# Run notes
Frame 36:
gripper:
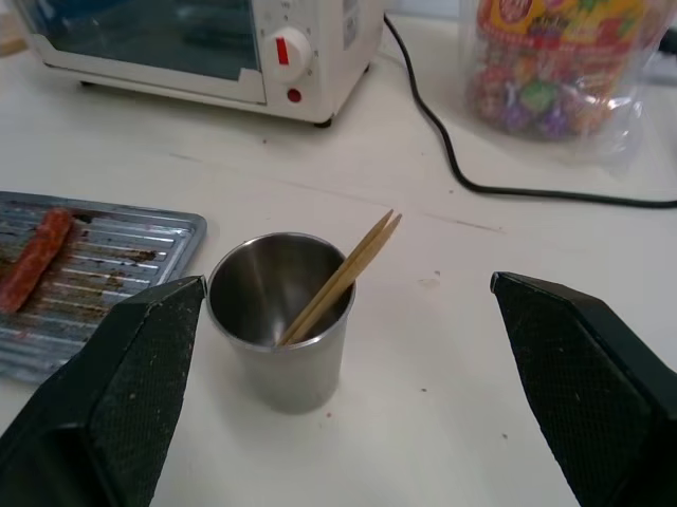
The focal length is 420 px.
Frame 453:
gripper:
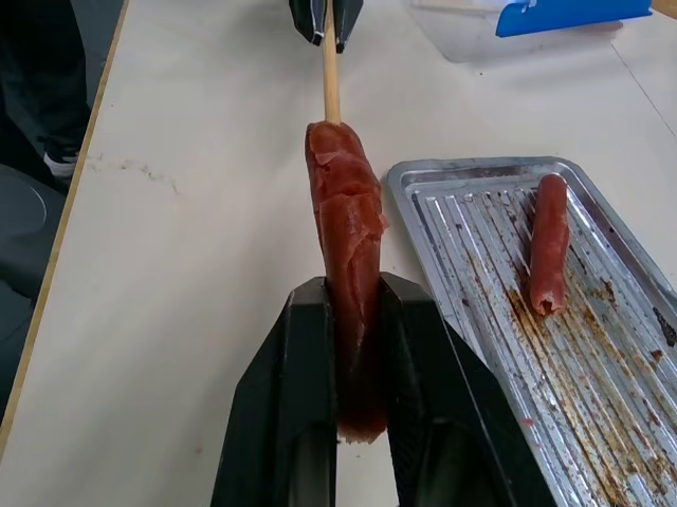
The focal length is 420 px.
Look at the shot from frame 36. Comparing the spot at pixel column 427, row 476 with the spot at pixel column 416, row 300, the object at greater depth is the spot at pixel column 416, row 300.
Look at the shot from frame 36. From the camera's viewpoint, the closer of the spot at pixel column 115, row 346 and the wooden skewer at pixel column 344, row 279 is the spot at pixel column 115, row 346.
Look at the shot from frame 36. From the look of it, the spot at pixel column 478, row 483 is 19.6 cm from the camera.
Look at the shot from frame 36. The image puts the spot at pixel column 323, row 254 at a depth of 21.0 cm.
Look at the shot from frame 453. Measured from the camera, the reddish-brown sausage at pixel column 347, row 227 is 8.3 cm away.
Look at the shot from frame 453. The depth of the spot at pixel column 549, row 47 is 35.7 cm.
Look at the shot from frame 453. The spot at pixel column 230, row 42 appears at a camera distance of 29.7 cm.
